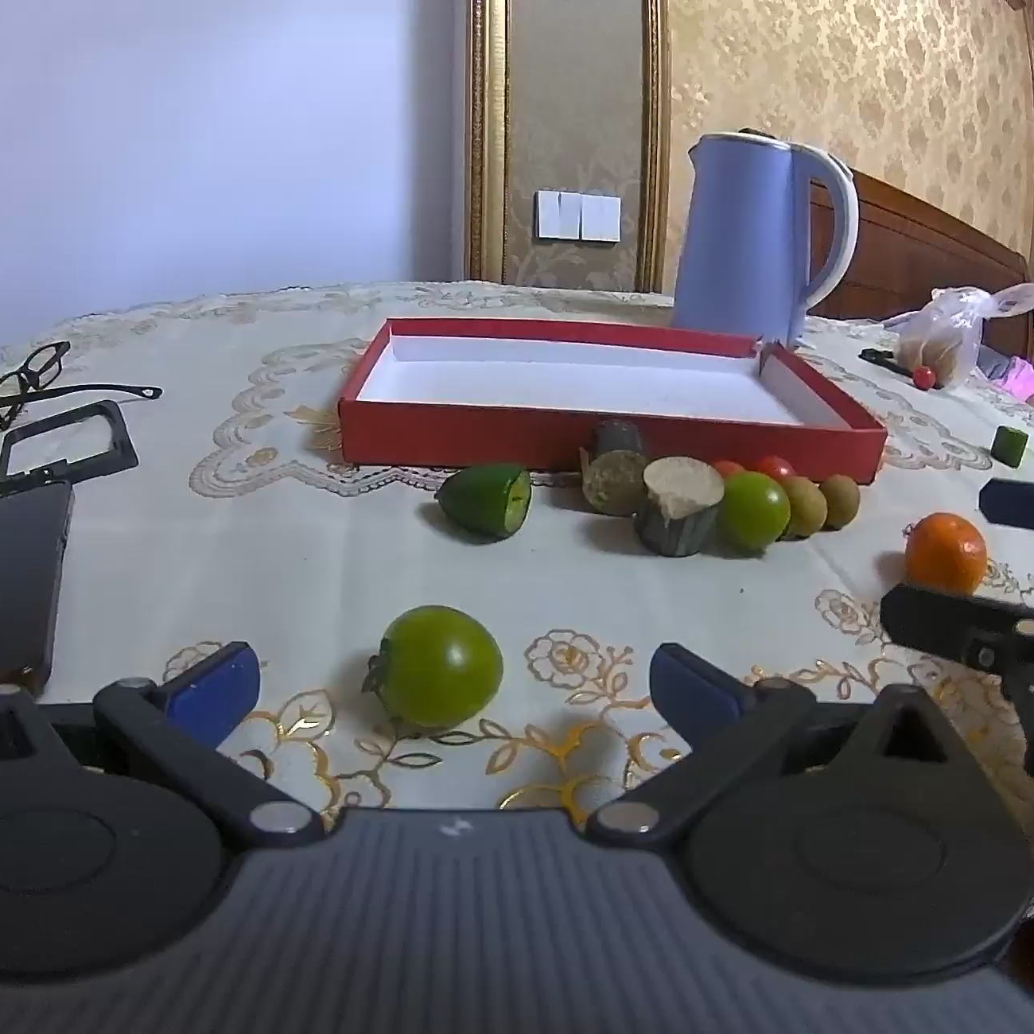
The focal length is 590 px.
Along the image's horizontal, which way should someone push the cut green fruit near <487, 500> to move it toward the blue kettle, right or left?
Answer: right
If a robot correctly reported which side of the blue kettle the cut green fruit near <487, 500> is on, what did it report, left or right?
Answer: left
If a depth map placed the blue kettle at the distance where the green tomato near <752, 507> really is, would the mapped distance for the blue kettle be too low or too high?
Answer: too low
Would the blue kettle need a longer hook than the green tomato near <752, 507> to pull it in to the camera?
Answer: yes
